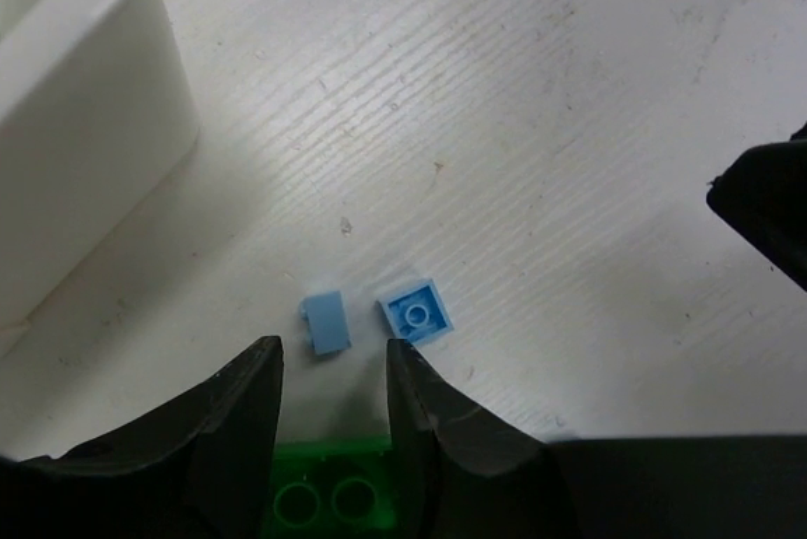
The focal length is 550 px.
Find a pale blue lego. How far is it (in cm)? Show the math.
Pixel: (417, 314)
Endpoints: (405, 288), (428, 342)
Size in pixels = √((428 − 405)² + (342 − 288)²) = 59 px
Physical size ≈ 1.7 cm
Depth = focal length × physical size ÷ size in pixels = 550 × 1.7 ÷ 59 = 15.8 cm
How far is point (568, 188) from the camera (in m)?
0.165
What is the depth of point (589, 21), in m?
0.164
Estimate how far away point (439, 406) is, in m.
0.094
